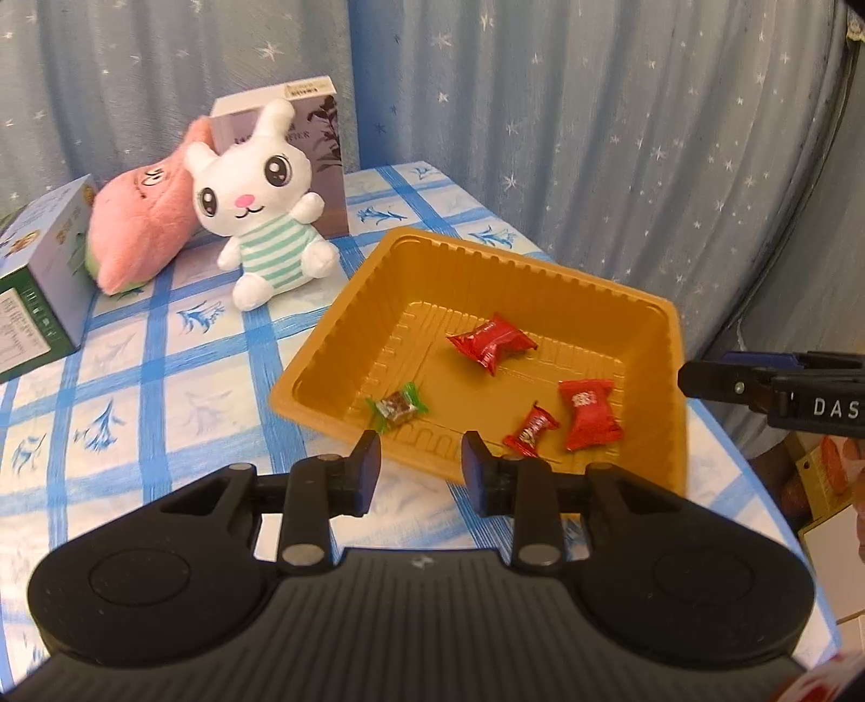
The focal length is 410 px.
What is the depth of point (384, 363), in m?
0.344
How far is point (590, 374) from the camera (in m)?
0.342
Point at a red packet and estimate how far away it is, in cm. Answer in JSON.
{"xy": [539, 420], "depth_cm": 28.9}
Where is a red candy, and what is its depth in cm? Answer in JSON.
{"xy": [593, 427], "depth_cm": 28.2}
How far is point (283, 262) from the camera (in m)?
0.368
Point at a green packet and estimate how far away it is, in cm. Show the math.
Location: (400, 405)
Opposite edges: (372, 416), (418, 396)
Span in the image = √((418 - 372)² + (416 - 396)²) = 50 px
Real span ≈ 3.8 cm
Depth = focal length · real span / span in the image = 410 · 3.8 / 50 = 31.2 cm
